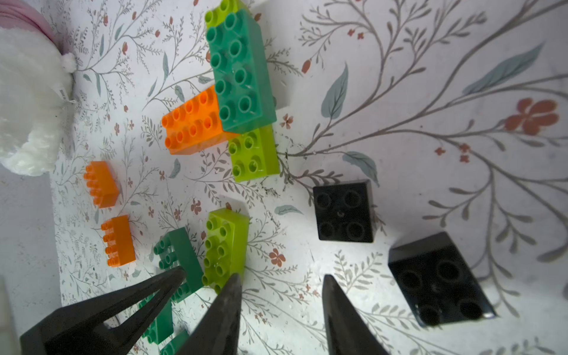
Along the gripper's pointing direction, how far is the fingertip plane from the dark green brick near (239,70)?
0.069 meters
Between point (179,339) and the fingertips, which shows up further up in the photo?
the fingertips
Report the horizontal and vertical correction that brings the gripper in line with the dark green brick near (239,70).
0.026 meters left, 0.086 meters up
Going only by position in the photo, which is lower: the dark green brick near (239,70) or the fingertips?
the fingertips
